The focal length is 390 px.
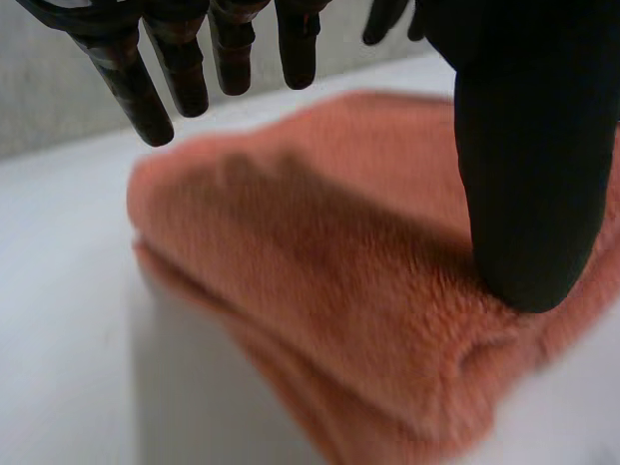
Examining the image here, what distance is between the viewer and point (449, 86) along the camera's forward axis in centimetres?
67.3

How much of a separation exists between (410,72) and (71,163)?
0.58m

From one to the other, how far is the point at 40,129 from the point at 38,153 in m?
0.03

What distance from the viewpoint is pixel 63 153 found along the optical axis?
0.56 m

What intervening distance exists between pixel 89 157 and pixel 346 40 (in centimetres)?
48.1

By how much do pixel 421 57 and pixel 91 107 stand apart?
0.61 metres

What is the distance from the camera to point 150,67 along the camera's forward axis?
1.949ft

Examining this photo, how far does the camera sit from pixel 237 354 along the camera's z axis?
0.30 meters

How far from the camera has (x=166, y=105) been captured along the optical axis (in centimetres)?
62.5

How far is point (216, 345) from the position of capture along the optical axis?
308 mm

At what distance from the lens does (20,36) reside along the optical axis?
517mm

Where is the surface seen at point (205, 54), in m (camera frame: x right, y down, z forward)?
(-0.165, -0.281, 0.619)

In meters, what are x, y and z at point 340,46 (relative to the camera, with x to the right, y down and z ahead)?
(0.057, -0.340, 0.716)

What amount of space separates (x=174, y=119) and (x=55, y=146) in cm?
17.5

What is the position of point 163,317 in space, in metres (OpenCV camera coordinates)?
(-0.124, 0.072, 0.330)

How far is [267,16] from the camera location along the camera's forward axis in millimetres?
641

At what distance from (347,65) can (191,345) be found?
611mm

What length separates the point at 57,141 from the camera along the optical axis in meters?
0.58
